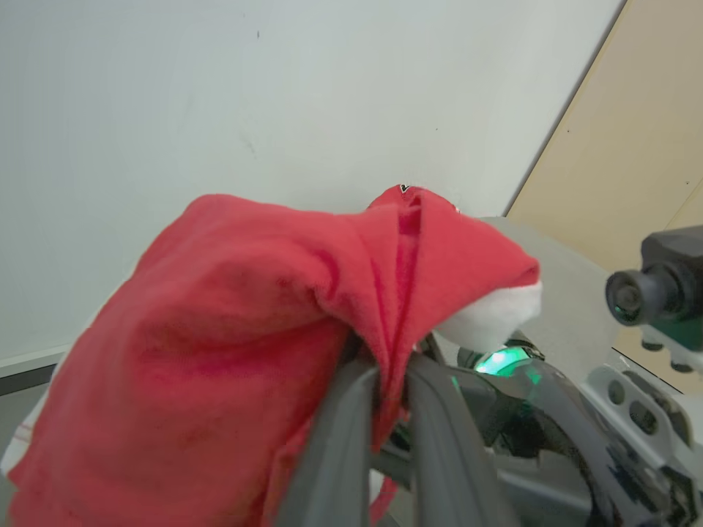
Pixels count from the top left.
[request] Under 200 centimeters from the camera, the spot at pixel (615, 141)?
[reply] yes
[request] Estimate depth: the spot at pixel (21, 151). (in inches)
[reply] It's 17.0 inches away.
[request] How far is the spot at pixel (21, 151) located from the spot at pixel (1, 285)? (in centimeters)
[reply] I'd say 18.6 centimeters.
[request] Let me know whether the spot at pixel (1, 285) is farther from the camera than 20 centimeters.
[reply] yes
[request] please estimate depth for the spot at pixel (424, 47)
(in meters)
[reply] Roughly 0.774 meters from the viewpoint.
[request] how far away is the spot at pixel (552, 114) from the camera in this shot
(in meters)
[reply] Roughly 1.378 meters from the viewpoint.
